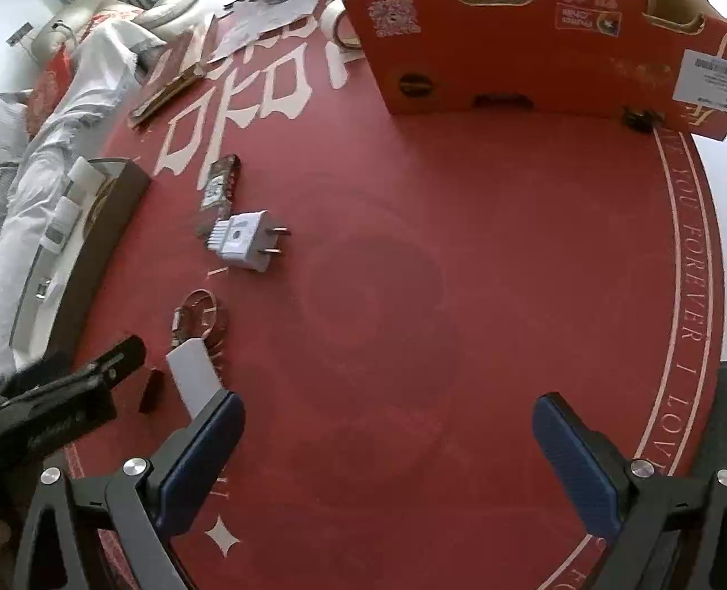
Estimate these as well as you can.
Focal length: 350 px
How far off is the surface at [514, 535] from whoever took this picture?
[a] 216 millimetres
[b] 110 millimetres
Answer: b
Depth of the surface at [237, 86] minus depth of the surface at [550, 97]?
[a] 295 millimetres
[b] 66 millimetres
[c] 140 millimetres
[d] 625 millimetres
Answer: c
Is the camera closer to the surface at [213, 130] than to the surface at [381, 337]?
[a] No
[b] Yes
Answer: a
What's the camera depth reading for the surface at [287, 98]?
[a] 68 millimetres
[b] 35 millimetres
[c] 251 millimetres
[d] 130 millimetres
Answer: c
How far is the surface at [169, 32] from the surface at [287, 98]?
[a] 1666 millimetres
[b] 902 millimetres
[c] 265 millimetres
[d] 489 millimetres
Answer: a
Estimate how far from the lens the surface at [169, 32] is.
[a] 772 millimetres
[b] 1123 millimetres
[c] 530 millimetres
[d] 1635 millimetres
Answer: b
